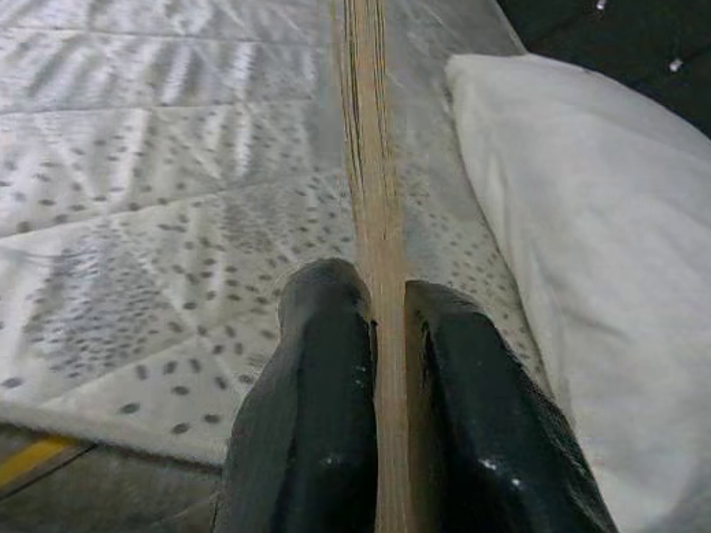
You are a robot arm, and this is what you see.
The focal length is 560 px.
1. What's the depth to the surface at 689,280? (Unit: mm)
The estimated depth of the surface at 689,280 from the camera is 416 mm.
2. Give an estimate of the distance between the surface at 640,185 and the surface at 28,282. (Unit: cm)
As the crow flies, the surface at 640,185 to the surface at 28,282 is 47.4 cm.
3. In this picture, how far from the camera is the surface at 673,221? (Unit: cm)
Measured from the camera, the surface at 673,221 is 45.8 cm away.
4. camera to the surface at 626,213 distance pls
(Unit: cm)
Measured from the camera, the surface at 626,213 is 47.0 cm away.
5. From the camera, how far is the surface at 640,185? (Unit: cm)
The distance between the lens and the surface at 640,185 is 49.0 cm.
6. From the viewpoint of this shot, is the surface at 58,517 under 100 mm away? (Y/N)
N.
